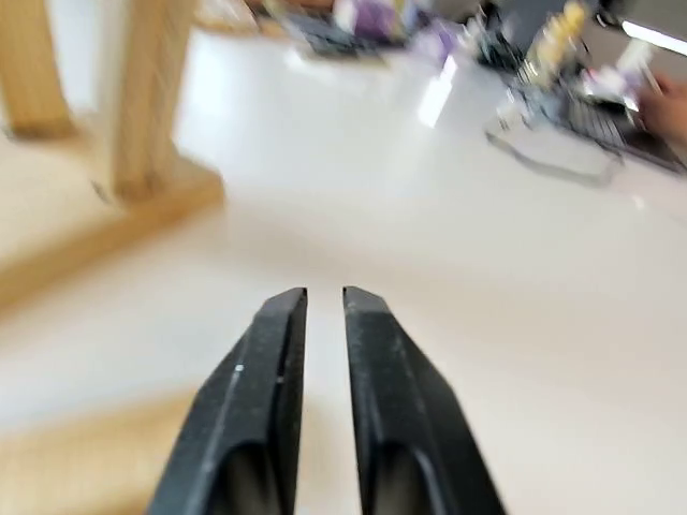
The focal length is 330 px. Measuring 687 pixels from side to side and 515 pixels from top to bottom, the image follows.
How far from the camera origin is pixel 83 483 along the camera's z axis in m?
0.093

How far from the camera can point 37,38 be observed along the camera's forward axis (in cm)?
17.3

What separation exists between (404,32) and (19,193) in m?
0.921

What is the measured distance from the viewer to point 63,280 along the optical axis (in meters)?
0.154

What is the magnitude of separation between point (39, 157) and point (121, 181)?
0.215 ft

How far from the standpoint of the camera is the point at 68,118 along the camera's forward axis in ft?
0.677

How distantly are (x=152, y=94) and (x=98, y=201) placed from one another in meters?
0.066

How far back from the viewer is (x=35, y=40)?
174 millimetres

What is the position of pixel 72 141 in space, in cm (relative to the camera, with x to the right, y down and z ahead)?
(-16.4, -8.4, 20.2)

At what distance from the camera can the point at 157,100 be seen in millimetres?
145

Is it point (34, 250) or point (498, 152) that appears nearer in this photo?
point (34, 250)

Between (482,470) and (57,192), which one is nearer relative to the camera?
(482,470)

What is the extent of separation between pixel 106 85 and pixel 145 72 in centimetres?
1.9

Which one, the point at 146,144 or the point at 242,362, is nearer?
the point at 242,362

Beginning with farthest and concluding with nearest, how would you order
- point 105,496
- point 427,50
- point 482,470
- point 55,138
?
point 427,50, point 55,138, point 105,496, point 482,470

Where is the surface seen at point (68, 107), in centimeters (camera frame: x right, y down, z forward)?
(-16.8, -10.6, 20.3)

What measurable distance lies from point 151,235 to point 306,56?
0.532 m

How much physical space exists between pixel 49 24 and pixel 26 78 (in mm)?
33

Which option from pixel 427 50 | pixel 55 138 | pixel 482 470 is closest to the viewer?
pixel 482 470

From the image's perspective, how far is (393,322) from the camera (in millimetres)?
75

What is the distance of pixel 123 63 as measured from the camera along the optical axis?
0.127 m

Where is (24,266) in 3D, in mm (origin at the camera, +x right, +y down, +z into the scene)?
(-133, -4, 138)

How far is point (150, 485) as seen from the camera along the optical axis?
0.095 m
